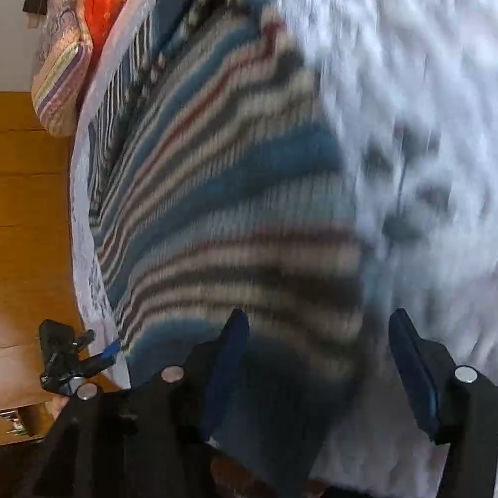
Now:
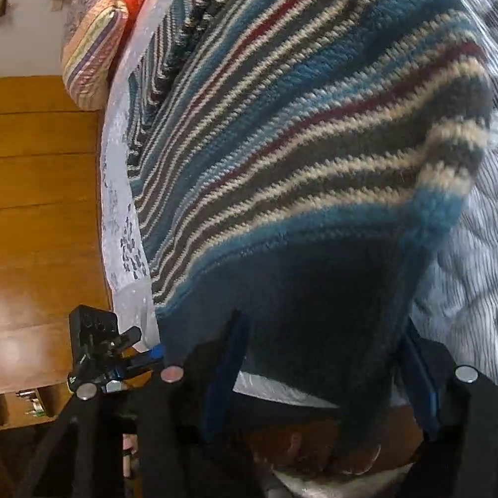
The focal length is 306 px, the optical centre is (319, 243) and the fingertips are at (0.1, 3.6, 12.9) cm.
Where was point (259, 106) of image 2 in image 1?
[182, 205]
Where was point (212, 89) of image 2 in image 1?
[149, 173]
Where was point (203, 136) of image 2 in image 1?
[145, 216]
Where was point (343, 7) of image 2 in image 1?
[236, 133]
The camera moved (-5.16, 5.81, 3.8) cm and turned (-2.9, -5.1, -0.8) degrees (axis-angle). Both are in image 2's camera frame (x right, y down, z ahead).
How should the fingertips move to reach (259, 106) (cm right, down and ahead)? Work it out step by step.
In image 1: (182, 205)
Lens distortion: too large to triangulate
Depth ≈ 21.4 cm
Right of the camera ≈ -4.6 cm
Down from the camera ≈ -10.5 cm
Offset = (right, down, depth) - fingertips = (-4.6, -10.5, 21.4) - (0.1, 3.6, 12.9) = (-4.7, -14.1, 8.5) cm
Between the fingers? no
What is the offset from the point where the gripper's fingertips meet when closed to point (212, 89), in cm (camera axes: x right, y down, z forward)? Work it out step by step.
In image 1: (149, 173)
Lens distortion: too large to triangulate
Depth ≈ 25.8 cm
Right of the camera ≈ -10.4 cm
Down from the camera ≈ -15.0 cm
Offset = (right, down, depth) - fingertips = (-10.4, -15.0, 25.8) - (0.1, 3.6, 12.9) = (-10.5, -18.6, 12.9) cm
Between the fingers? no
